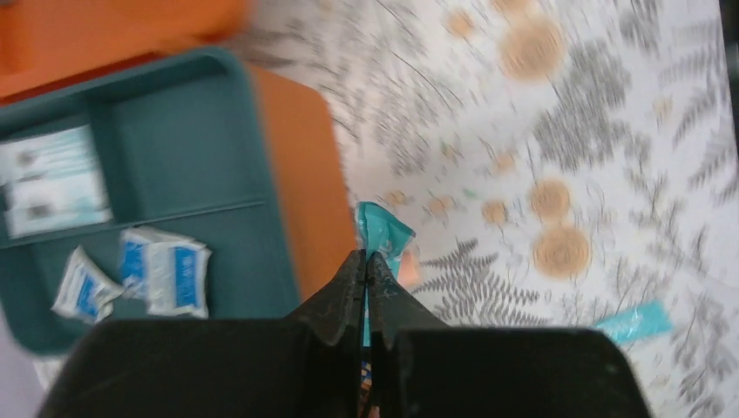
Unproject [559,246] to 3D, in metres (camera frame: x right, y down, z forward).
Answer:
(0.142, 0.026, 0.281)

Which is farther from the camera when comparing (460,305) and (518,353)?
(460,305)

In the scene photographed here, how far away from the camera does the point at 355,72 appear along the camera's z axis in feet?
0.956

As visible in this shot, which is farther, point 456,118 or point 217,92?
point 456,118

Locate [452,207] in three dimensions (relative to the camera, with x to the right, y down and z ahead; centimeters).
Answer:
(6.4, -0.4, 29.4)

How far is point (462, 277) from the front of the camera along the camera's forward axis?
0.302 meters

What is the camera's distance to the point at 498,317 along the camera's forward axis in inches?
11.85

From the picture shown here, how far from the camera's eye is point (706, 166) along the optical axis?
251 millimetres

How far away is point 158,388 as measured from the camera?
0.099 ft

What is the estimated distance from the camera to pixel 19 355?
436 mm

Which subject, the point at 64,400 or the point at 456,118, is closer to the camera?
the point at 64,400

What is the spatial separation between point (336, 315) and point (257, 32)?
11.43 inches

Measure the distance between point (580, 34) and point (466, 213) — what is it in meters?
0.146

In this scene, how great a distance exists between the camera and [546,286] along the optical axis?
28.8cm

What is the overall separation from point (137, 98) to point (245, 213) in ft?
0.299

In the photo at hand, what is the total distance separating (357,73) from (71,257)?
0.240m

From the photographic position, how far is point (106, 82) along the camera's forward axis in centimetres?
19.2

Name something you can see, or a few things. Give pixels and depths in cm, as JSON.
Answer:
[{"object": "crumpled teal packet", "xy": [384, 233], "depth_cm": 13.8}]
